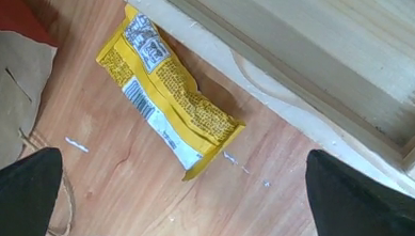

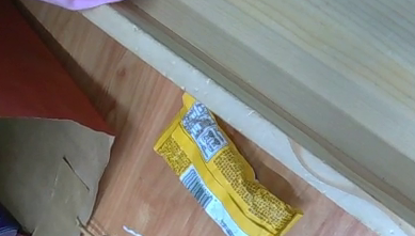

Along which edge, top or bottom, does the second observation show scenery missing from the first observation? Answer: Top
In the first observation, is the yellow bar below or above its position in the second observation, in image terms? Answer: Above
